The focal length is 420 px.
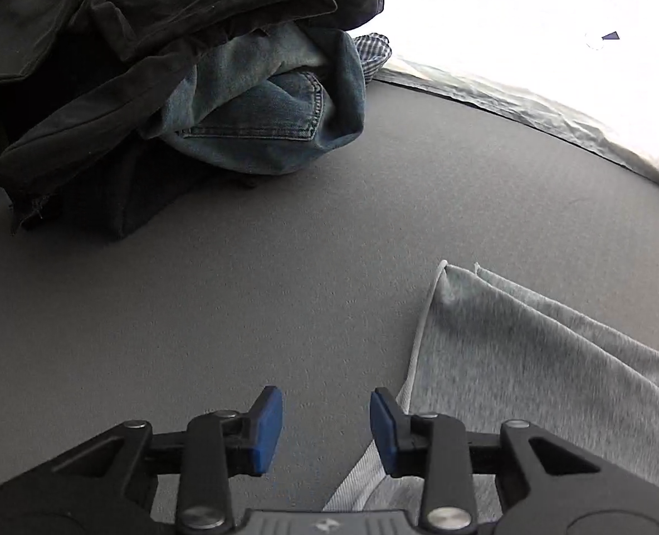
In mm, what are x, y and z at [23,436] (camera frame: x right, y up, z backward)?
(-207, -110, -202)

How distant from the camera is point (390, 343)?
259 mm

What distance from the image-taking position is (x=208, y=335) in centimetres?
26.6

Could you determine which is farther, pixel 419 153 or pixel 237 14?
pixel 419 153

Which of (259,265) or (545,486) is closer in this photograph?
(545,486)

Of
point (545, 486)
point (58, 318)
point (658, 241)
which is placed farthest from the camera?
point (658, 241)

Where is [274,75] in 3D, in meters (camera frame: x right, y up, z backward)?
(-0.051, 0.182, -0.357)

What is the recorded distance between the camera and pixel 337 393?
0.761ft

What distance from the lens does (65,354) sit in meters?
0.26

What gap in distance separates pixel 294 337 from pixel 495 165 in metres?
0.32

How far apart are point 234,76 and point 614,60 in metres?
0.49

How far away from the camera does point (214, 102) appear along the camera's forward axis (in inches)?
12.10

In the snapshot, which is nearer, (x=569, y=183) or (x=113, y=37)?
(x=113, y=37)

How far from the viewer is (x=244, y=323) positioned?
0.27 metres

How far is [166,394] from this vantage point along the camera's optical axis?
9.12 inches

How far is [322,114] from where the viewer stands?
361 mm

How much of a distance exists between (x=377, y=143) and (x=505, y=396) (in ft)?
1.09

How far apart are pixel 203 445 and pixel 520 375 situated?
21.6 centimetres

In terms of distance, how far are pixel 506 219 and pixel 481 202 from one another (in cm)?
3.1

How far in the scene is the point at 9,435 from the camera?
0.20m

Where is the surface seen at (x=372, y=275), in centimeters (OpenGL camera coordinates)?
(3.2, -0.6, -30.4)

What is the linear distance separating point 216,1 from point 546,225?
336mm

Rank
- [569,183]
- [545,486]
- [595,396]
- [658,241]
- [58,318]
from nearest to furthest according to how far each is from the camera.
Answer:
[545,486] < [595,396] < [58,318] < [658,241] < [569,183]
